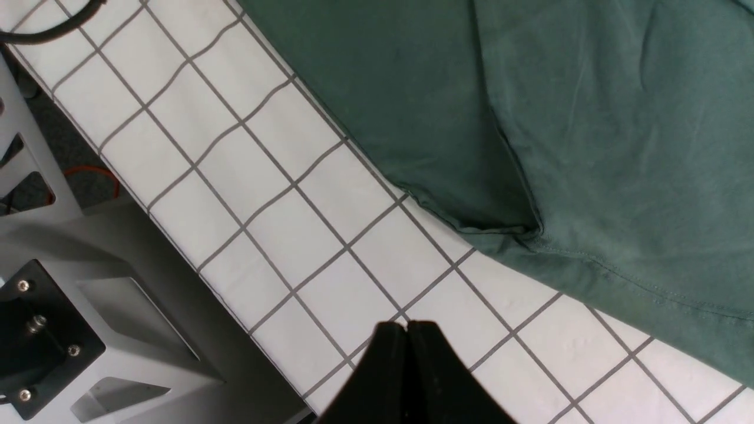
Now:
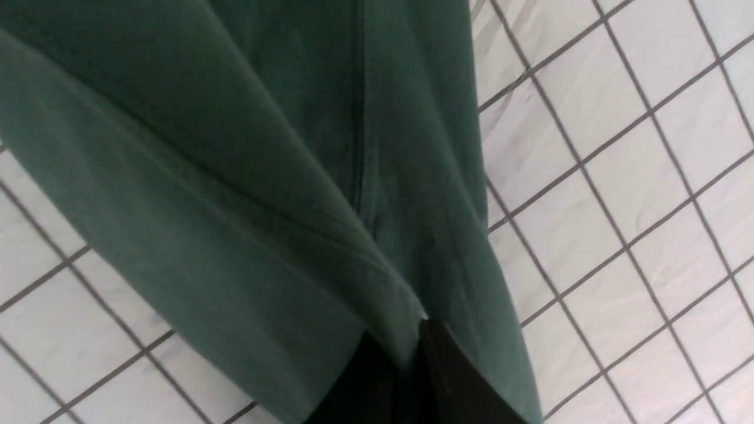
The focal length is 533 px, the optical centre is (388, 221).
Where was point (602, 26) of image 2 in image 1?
out of view
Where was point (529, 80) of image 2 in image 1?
out of view
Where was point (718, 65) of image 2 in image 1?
out of view
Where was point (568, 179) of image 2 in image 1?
out of view
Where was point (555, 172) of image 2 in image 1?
out of view
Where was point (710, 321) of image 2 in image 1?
out of view
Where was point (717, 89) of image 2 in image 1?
out of view
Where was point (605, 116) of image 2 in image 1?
out of view
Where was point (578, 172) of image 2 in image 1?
out of view
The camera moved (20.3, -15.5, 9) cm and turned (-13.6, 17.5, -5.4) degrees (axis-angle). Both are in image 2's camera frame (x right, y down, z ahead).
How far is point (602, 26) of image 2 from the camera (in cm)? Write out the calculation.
Same point in image 1: out of view, so can't triangulate
Depth ≈ 23.0 cm
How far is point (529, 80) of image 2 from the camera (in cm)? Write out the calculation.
Same point in image 1: out of view, so can't triangulate
Depth ≈ 22.9 cm
